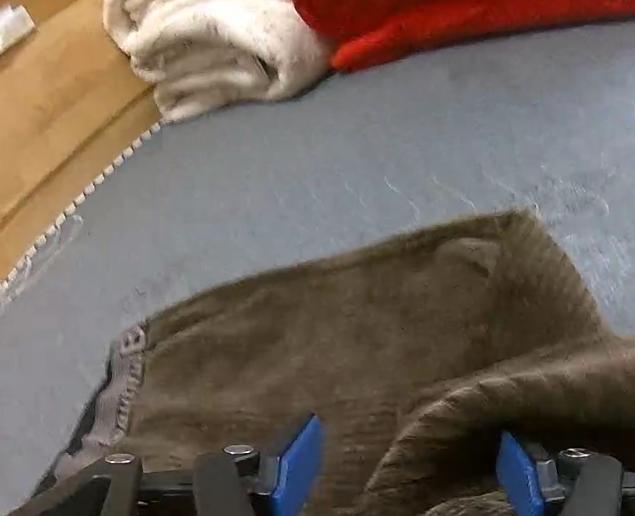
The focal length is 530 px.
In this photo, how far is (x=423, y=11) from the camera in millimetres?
709

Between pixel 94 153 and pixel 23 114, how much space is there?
194 mm

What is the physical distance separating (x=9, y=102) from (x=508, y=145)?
1055 millimetres

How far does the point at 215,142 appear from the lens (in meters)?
0.903

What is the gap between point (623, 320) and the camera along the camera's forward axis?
0.754 feet

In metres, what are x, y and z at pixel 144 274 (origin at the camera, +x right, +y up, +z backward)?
(-0.205, -0.017, -0.620)

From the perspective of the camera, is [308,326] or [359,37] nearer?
[308,326]

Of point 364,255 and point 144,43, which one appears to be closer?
point 364,255

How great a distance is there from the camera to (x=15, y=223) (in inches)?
41.10

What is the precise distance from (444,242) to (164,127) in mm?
1062

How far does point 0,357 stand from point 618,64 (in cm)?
87.8

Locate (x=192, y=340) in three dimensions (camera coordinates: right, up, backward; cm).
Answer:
(-9.3, -5.9, -39.4)

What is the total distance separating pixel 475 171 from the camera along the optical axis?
415mm

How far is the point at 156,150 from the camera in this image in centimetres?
109.2

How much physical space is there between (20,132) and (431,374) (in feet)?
3.638

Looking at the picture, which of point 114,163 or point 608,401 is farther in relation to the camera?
point 114,163

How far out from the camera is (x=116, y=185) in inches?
41.27

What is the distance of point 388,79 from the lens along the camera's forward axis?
28.18 inches

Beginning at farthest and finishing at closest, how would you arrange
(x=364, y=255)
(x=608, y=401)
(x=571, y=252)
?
(x=364, y=255), (x=571, y=252), (x=608, y=401)

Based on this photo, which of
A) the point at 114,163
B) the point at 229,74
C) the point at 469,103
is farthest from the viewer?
the point at 114,163

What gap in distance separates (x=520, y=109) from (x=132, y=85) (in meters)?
0.987

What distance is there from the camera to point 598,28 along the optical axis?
535 mm

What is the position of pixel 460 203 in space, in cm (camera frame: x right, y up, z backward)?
(10.4, 4.1, -38.8)
